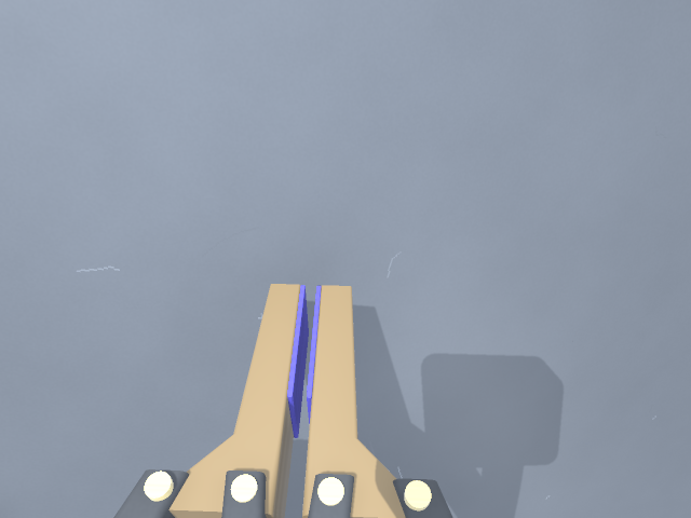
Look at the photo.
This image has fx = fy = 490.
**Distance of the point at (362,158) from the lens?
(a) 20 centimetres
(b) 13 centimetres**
b

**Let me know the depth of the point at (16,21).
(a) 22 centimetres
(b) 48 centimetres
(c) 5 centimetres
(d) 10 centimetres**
d

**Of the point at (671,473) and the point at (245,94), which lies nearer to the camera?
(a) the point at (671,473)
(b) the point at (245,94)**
b

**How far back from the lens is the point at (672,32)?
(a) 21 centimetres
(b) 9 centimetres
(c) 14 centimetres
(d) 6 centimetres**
c

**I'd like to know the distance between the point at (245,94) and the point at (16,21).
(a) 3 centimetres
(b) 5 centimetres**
b

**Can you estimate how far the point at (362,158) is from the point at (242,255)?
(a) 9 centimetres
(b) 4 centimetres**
b

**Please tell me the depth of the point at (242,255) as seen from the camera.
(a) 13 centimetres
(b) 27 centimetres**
a

